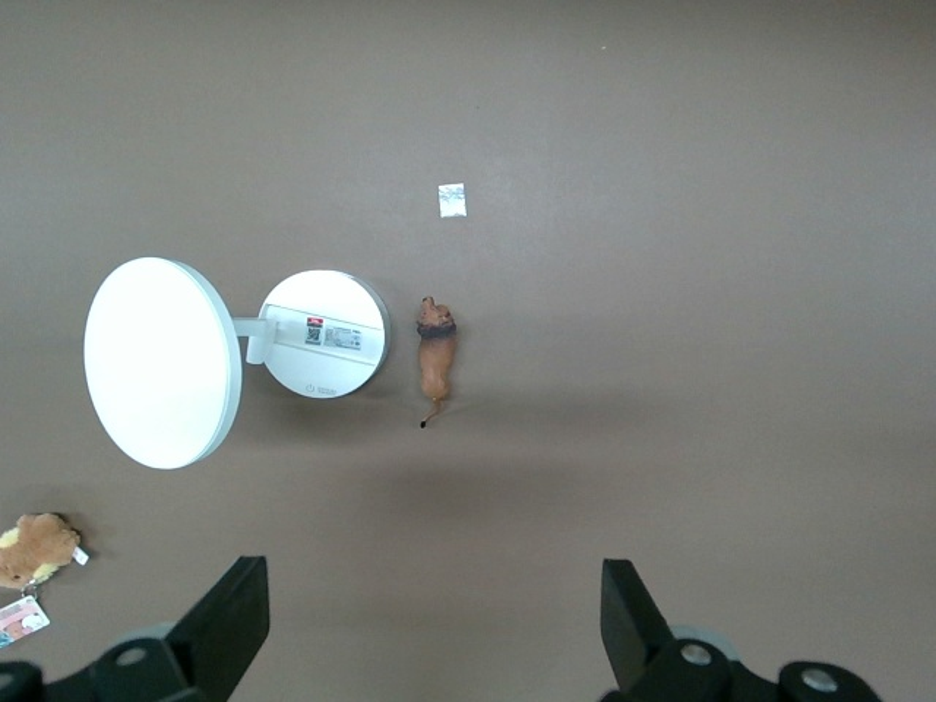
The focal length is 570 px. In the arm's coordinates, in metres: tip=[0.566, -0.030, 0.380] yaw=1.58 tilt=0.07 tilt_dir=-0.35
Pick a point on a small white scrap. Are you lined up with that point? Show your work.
Small white scrap: at (449, 193)
Where the gripper would land: (471, 361)
Error right in the image ≈ -0.018 m
Error up in the image ≈ 0.158 m
Image right, in the arm's axes = (cos(yaw), sin(yaw)) = (cos(1.58), sin(1.58)) = (-0.009, 1.000)
Image up, in the arm's axes = (-sin(yaw), cos(yaw)) = (-1.000, -0.009)
Move = error right * image right + error up * image up = -0.018 * (-0.009, 1.000) + 0.158 * (-1.000, -0.009) = (-0.158, -0.019) m
Goal = tip + move = (0.566, -0.030) + (-0.158, -0.019) = (0.408, -0.049) m
Distance to move = sqrt((-0.158)^2 + (-0.019)^2) = 0.159 m
Lined up (within 0.02 m)? 0.159 >= 0.02, so no
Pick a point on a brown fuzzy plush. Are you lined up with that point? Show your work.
Brown fuzzy plush: at (436, 328)
Where the gripper would land: (471, 361)
Error right in the image ≈ -0.027 m
Error up in the image ≈ 0.039 m
Image right, in the arm's axes = (cos(yaw), sin(yaw)) = (cos(1.58), sin(1.58)) = (-0.009, 1.000)
Image up, in the arm's axes = (-sin(yaw), cos(yaw)) = (-1.000, -0.009)
Move = error right * image right + error up * image up = -0.027 * (-0.009, 1.000) + 0.039 * (-1.000, -0.009) = (-0.039, -0.027) m
Goal = tip + move = (0.566, -0.030) + (-0.039, -0.027) = (0.527, -0.057) m
Distance to move = sqrt((-0.039)^2 + (-0.027)^2) = 0.047 m
Lined up (within 0.02 m)? 0.047 >= 0.02, so no
